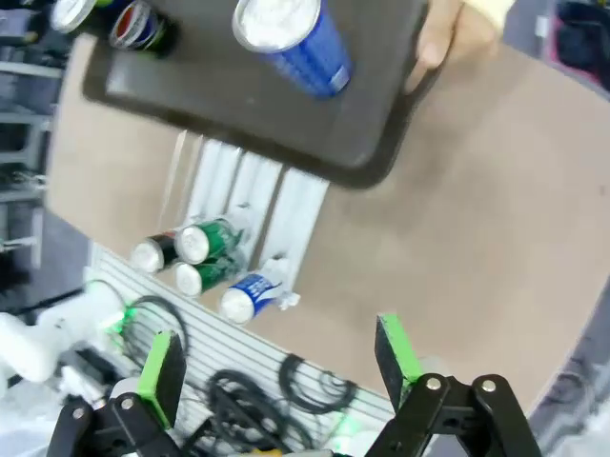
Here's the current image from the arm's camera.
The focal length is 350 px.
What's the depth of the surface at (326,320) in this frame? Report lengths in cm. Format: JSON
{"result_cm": 55.7}
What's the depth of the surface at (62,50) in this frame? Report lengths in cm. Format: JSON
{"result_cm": 149.7}
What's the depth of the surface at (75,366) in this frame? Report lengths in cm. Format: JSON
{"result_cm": 94.7}
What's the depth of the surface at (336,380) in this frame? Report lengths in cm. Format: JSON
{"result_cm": 72.0}
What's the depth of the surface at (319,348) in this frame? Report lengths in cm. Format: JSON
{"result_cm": 56.9}
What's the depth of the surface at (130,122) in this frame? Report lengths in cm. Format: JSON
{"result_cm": 61.2}
